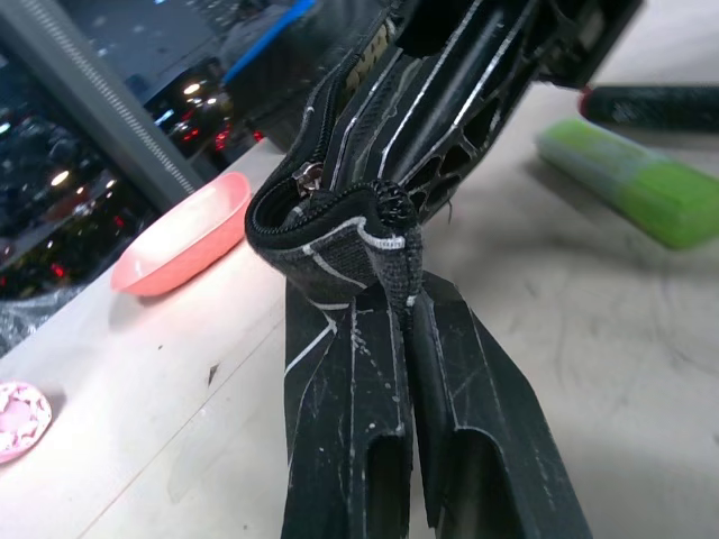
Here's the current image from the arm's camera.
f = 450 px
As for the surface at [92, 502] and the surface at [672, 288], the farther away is the surface at [92, 502].
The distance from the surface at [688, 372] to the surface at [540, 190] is 13 cm.
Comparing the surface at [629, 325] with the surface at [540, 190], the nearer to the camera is the surface at [629, 325].
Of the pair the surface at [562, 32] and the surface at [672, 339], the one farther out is the surface at [672, 339].
